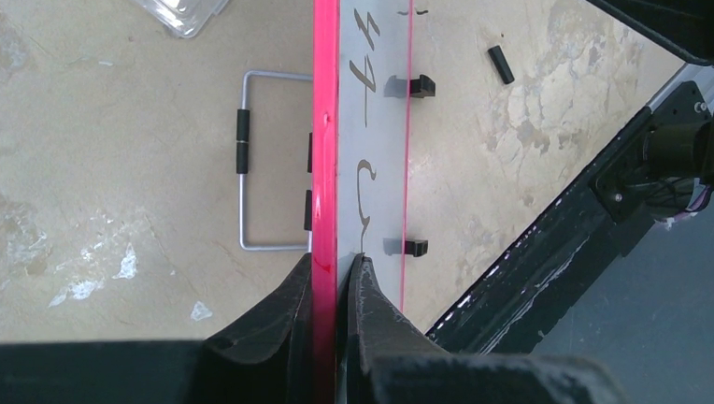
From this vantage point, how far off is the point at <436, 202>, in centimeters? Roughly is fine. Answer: about 41 centimeters
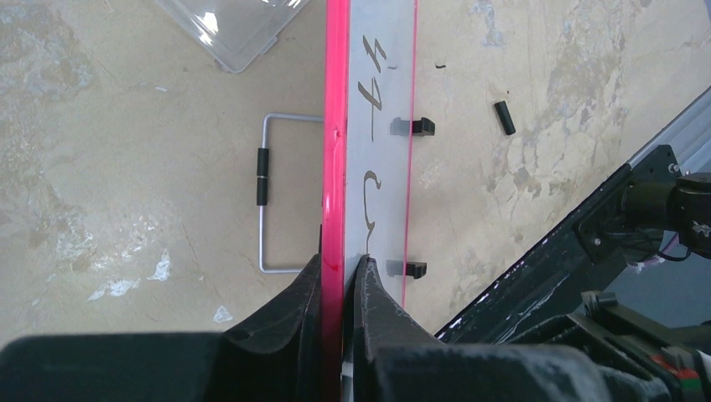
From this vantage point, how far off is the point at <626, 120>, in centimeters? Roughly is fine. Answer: about 49 centimeters
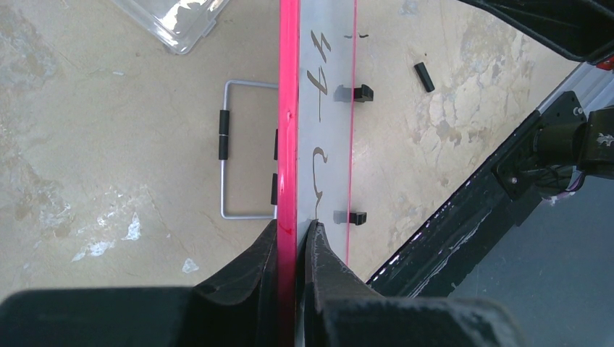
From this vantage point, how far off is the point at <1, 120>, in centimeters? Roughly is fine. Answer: about 28 centimeters
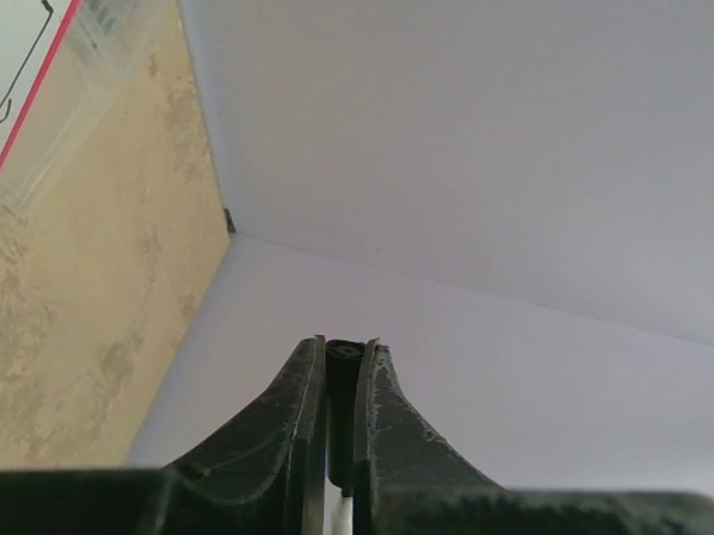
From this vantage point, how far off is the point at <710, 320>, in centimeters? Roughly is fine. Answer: about 86 centimeters
